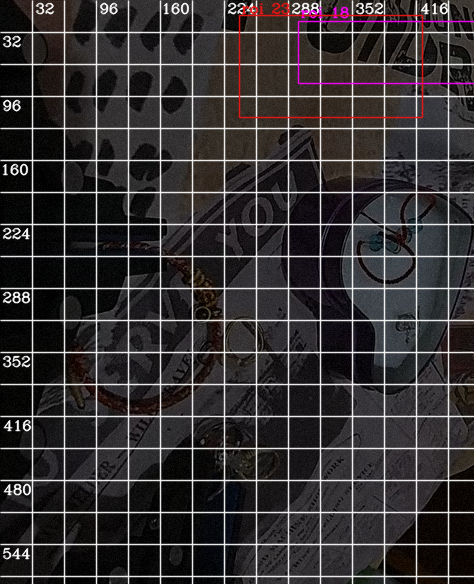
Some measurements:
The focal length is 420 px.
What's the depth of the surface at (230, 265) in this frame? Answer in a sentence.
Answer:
Judging by eye, the surface at (230, 265) is 15.7 centimetres from the camera.
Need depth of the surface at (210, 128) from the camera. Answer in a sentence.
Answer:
The surface at (210, 128) appears at a camera distance of 12.4 centimetres.
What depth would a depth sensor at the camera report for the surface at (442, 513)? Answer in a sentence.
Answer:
The surface at (442, 513) lies at roughly 160.9 centimetres from the camera.
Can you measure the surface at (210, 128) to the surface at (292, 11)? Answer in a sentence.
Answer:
The real-world distance between the surface at (210, 128) and the surface at (292, 11) is approximately 4.7 centimetres.
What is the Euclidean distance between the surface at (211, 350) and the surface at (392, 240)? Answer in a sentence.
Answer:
The actual distance between the surface at (211, 350) and the surface at (392, 240) is close to 9.0 centimetres.
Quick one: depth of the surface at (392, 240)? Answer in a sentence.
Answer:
The surface at (392, 240) lies at roughly 17.1 centimetres from the camera.
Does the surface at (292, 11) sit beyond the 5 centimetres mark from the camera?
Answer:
yes
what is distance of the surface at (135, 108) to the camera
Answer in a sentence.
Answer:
The depth of the surface at (135, 108) is 10.4 centimetres.
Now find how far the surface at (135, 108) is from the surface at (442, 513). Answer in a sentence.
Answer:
A string stretched from the surface at (442, 513) to the surface at (135, 108) would measure 212.5 centimetres.
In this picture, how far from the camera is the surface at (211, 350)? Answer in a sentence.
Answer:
The surface at (211, 350) lies at roughly 15.7 centimetres from the camera.
